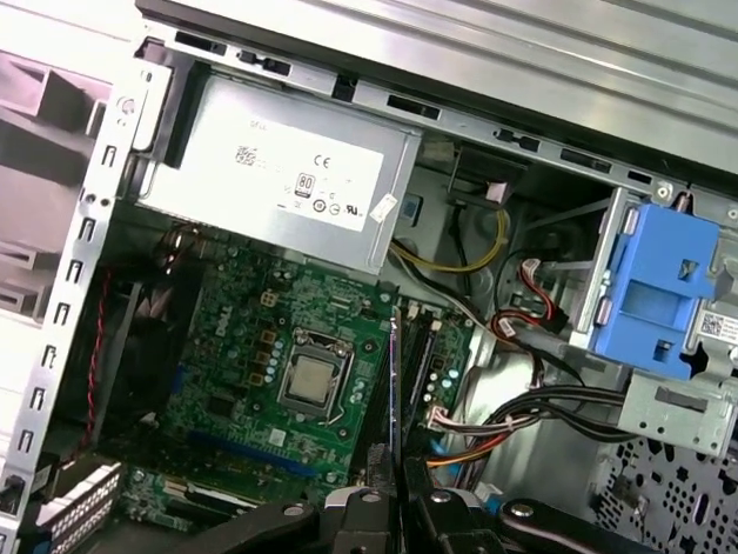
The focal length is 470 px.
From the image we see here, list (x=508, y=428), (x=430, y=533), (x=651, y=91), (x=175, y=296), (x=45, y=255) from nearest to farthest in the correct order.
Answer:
1. (x=430, y=533)
2. (x=651, y=91)
3. (x=175, y=296)
4. (x=508, y=428)
5. (x=45, y=255)

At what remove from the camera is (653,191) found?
237 millimetres

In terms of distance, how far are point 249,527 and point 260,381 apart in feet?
0.95

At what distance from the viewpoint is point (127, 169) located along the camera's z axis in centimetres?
23.4

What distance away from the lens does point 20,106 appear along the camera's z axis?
0.36m

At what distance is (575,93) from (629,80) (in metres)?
0.03

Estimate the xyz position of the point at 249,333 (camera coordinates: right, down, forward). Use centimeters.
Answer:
(-9.9, 4.7, 38.5)

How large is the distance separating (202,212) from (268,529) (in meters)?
0.18

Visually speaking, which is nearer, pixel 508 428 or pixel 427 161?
pixel 508 428

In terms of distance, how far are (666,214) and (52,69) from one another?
0.44 m

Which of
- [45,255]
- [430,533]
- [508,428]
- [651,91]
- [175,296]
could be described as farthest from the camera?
[45,255]

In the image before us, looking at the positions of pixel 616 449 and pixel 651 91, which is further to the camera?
pixel 616 449

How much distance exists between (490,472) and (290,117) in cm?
33.5

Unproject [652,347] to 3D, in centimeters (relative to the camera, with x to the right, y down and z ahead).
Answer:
(14.3, 3.6, 23.2)

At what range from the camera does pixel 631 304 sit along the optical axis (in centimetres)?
23.8

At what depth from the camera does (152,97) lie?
23.1 centimetres

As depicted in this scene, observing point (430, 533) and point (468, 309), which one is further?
point (468, 309)

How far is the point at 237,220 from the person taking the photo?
244mm

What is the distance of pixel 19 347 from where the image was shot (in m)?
0.40

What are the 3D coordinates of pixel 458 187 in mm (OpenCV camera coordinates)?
(49, -49, 254)

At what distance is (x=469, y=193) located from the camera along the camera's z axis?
9.80 inches

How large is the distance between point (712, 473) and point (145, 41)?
1.375 ft

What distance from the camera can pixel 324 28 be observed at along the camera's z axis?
0.23 m
